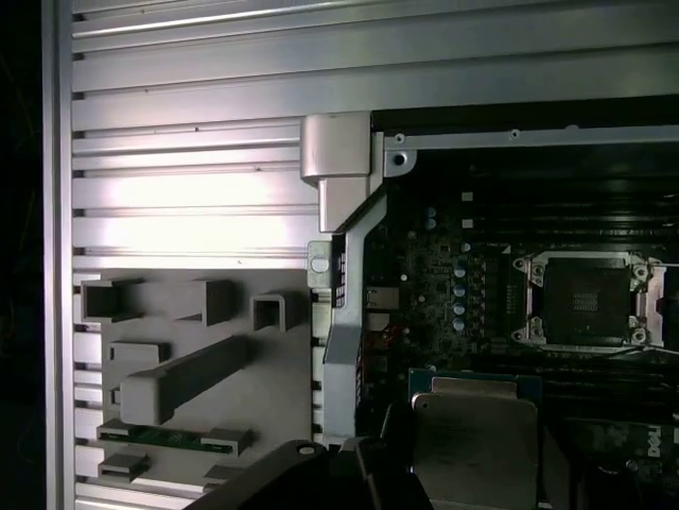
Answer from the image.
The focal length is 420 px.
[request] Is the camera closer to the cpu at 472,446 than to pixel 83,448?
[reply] Yes
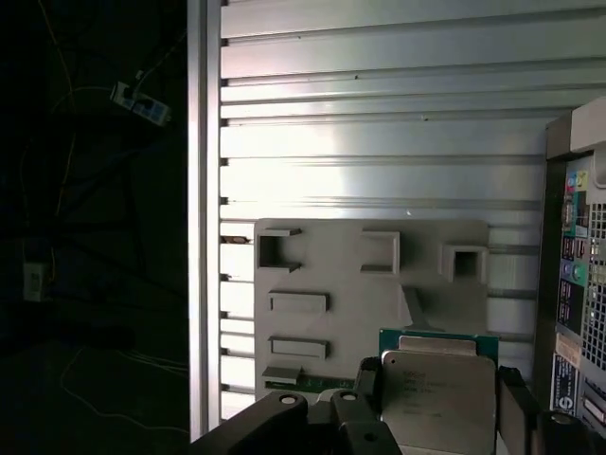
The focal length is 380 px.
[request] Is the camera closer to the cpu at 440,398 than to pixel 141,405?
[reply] Yes
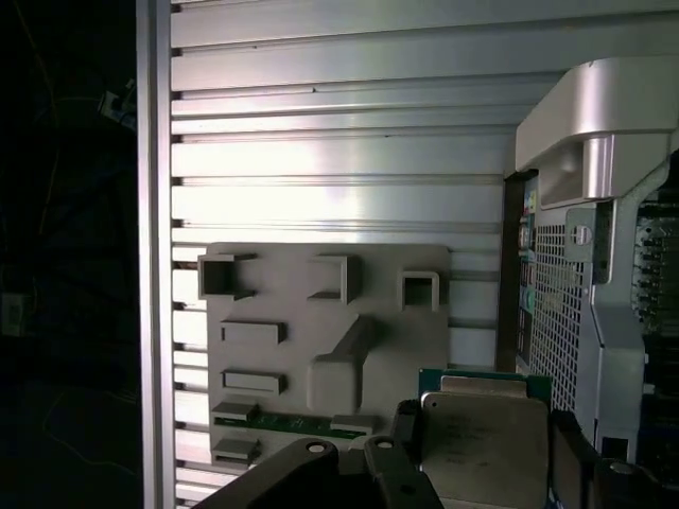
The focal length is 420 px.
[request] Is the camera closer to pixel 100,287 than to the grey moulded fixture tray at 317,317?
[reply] No
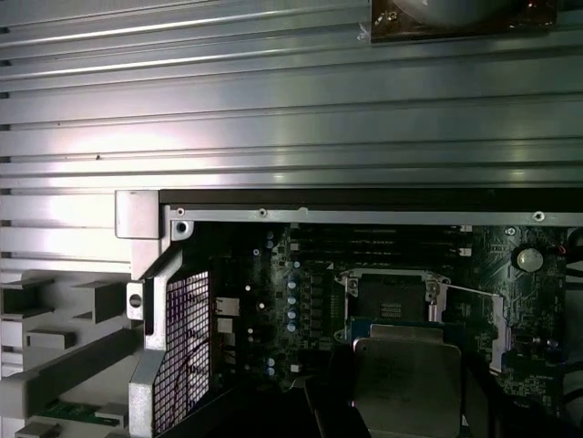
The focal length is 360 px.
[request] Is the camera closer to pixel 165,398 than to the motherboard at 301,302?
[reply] Yes
